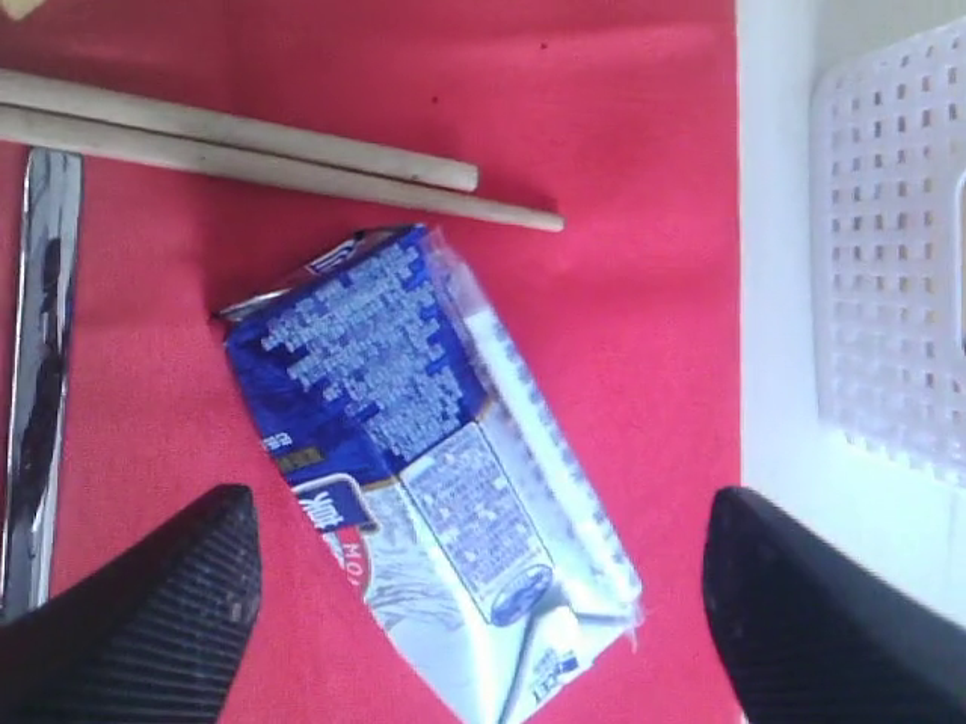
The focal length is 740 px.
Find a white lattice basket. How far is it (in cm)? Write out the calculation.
Position in the image: (891, 109)
Edge pixels: (889, 49), (889, 450)
Span in the image = 450 - 49 = 401 px
Real span: about 11.9 cm
Distance = focal length * real span / span in the image = 740 * 11.9 / 401 = 22.0 cm
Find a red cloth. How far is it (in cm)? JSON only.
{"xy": [595, 109], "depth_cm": 19.9}
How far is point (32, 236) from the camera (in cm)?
15.1
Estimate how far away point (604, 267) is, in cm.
20.5
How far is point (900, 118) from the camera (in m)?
0.210
